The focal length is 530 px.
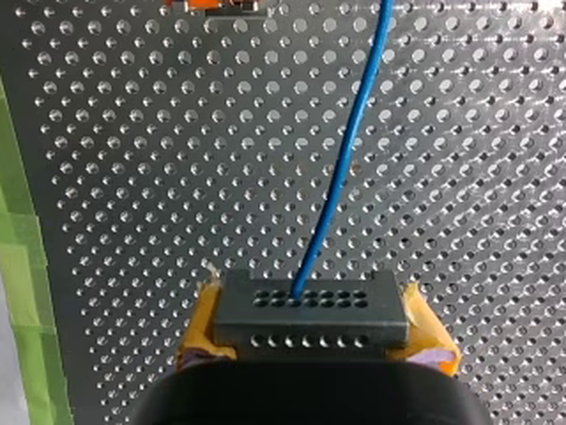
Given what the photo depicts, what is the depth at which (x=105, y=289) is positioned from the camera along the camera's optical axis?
1.497 ft

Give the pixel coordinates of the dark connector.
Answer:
[312, 307]

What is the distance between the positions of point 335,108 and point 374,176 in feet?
0.191

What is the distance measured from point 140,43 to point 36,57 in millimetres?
75

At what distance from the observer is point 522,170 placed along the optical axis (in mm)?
388

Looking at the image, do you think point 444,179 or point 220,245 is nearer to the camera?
point 444,179

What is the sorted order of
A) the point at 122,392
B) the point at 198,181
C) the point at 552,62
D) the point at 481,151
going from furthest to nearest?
the point at 122,392 → the point at 198,181 → the point at 481,151 → the point at 552,62

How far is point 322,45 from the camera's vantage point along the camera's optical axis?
0.363m

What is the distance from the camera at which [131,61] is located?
1.252ft

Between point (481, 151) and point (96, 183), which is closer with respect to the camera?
point (481, 151)

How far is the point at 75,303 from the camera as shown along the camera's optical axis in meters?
0.465

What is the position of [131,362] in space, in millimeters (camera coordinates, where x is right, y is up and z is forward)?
(-137, -136, 487)

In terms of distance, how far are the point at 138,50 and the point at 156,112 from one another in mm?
43

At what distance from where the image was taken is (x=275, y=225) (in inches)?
16.49

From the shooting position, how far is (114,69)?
15.13 inches

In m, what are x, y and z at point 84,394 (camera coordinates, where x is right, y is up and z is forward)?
(-0.187, -0.170, 0.505)

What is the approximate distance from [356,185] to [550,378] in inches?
9.88

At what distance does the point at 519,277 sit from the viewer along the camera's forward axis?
422mm

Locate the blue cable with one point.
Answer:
[342,167]

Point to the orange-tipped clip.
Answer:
(221, 6)
